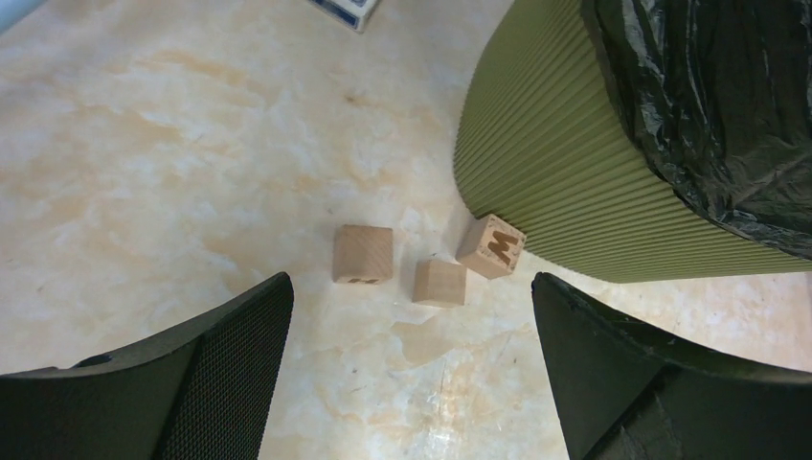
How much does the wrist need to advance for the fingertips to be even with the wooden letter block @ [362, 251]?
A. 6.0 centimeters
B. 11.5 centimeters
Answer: A. 6.0 centimeters
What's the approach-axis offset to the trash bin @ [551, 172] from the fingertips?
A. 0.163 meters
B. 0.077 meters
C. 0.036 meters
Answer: B. 0.077 meters
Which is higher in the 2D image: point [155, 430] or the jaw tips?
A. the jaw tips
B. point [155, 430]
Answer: A. the jaw tips
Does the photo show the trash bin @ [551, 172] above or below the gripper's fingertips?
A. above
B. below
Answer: A. above
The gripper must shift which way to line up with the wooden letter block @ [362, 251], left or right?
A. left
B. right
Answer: A. left
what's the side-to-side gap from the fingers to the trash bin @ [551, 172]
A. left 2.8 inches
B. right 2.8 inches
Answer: B. right 2.8 inches
